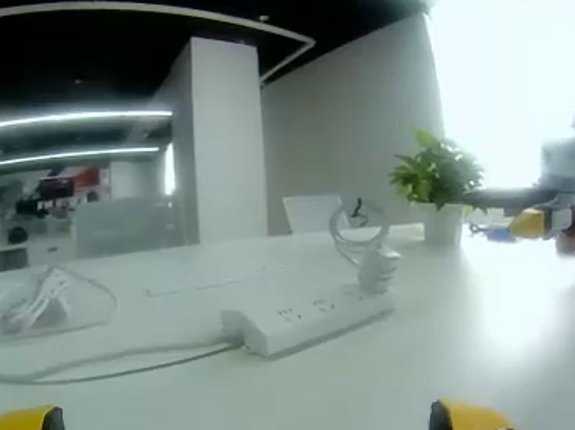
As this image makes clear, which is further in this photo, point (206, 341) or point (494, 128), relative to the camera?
point (494, 128)

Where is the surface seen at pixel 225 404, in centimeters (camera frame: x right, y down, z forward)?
(-3.8, 12.5, 19.0)

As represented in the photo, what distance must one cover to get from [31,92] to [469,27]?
465.5cm

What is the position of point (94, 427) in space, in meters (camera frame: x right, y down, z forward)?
(-0.115, 0.130, 0.146)

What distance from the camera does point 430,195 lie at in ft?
3.123

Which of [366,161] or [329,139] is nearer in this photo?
[366,161]

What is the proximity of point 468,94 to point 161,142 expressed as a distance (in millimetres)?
3899

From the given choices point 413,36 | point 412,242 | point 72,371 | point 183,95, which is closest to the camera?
point 72,371

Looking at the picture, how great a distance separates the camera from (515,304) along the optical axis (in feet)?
1.173

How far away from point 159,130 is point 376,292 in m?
4.631

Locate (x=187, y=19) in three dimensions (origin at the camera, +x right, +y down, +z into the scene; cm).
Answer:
(-86.2, -190.4, 267.0)

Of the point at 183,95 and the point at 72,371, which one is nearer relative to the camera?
the point at 72,371

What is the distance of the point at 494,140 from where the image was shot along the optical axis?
175.6 centimetres

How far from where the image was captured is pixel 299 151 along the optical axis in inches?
136.57

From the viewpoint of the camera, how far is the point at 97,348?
0.248 metres

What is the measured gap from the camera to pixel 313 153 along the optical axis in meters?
3.273

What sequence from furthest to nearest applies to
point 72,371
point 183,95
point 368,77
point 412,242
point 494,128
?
point 183,95 → point 368,77 → point 494,128 → point 412,242 → point 72,371

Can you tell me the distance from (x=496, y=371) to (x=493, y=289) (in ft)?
0.888

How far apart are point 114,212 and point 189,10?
2.248 m

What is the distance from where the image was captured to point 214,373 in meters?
0.230

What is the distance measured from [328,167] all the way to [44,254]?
247.8cm

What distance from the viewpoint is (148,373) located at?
0.219 meters

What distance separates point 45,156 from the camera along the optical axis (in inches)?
137.86
